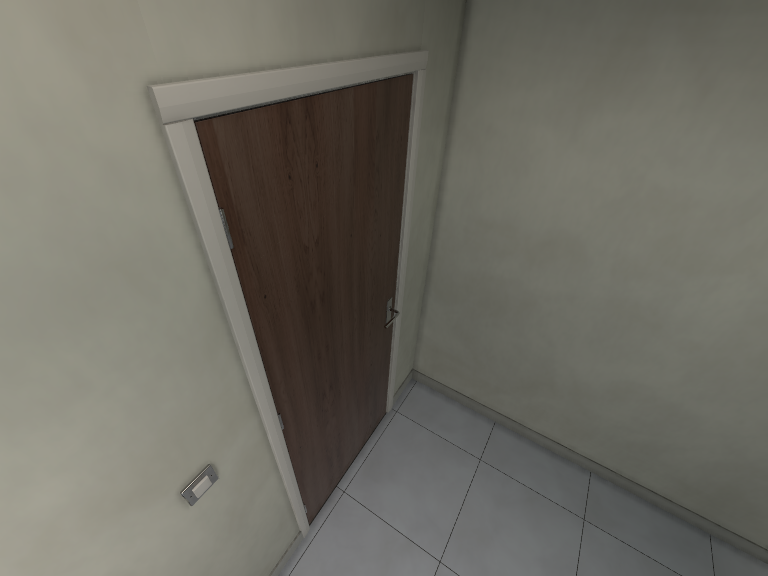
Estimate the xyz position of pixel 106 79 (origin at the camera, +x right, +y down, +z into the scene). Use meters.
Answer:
(-0.368, -0.276, 0.457)

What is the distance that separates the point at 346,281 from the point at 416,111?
0.630 m

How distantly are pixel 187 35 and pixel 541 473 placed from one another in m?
2.509

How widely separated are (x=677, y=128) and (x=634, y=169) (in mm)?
157

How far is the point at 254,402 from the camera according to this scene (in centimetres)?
100.5

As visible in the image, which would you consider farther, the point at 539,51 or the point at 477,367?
the point at 477,367

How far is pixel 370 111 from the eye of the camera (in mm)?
979

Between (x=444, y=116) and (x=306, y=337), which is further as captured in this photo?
(x=444, y=116)

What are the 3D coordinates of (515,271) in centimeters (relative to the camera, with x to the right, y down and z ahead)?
(64.0, -8.0, 167.9)

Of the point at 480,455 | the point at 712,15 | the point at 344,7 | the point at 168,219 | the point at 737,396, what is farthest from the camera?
the point at 480,455

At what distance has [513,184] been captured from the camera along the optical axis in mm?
1468

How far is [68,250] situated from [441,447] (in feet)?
7.100

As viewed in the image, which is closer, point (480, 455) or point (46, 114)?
point (46, 114)

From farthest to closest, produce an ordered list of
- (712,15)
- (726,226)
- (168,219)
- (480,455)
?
1. (480,455)
2. (726,226)
3. (712,15)
4. (168,219)

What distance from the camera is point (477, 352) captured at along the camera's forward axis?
2.101 meters

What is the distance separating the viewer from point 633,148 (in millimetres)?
1192

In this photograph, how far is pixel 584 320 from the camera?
1.622 m

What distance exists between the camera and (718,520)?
5.952 feet

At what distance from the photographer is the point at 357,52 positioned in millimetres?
844

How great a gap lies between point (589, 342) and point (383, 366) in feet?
3.438

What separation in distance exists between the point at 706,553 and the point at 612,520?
0.450 meters

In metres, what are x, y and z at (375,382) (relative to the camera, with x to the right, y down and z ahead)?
(-0.047, 0.526, 1.917)

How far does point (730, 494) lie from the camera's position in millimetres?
1696
